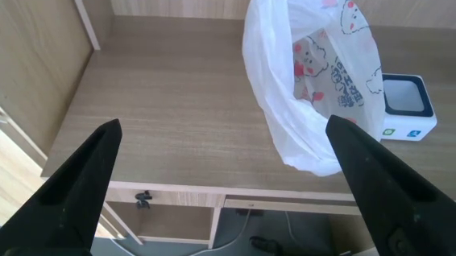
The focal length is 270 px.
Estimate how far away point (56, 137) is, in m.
0.46
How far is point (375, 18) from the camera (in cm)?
63.6
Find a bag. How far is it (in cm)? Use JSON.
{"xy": [311, 77], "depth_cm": 53.2}
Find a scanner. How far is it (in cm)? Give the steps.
Position in the image: (406, 105)
Opposite edges: (409, 140), (411, 75)
Span in the image = √((411 - 409)² + (140 - 75)²) = 65 px
True span ≈ 11.5 cm
Depth = focal length · true span / span in the image = 270 · 11.5 / 65 = 47.8 cm
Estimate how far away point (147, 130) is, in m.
0.47
